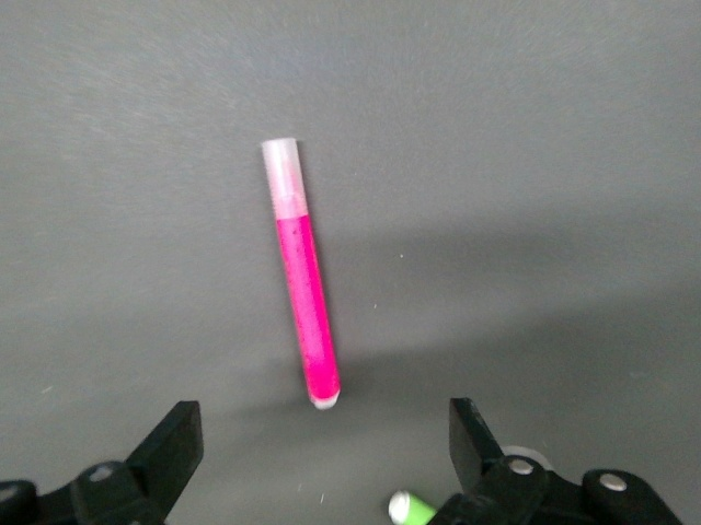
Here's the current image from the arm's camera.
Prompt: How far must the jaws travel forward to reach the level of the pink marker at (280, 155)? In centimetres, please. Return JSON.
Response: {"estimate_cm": 4.4}

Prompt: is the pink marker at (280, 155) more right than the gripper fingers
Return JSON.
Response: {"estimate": false}

